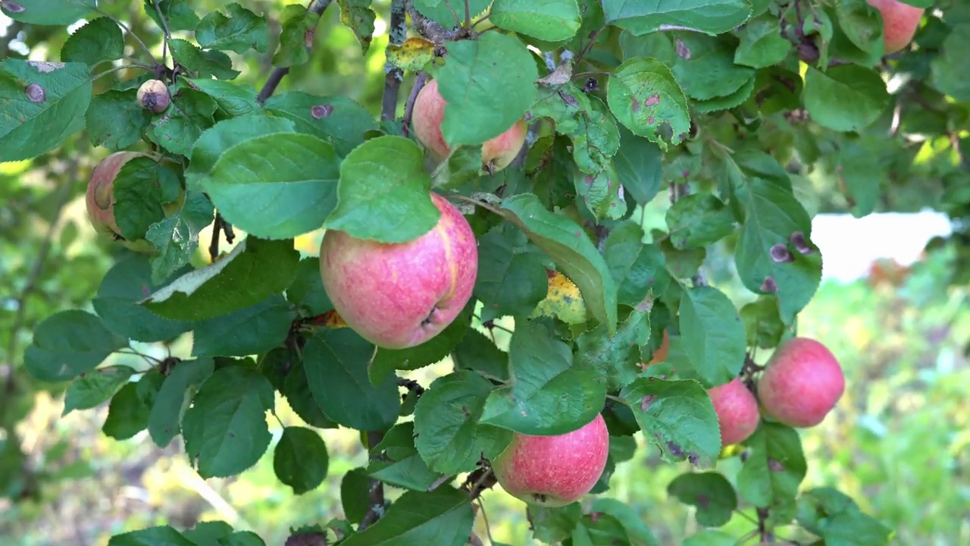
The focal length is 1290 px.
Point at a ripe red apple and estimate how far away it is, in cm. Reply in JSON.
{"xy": [402, 279], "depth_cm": 58.0}
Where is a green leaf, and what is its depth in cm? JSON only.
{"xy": [228, 280], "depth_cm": 61.4}
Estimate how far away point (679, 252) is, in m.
0.844
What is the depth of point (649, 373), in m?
0.697
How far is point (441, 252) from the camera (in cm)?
58.6
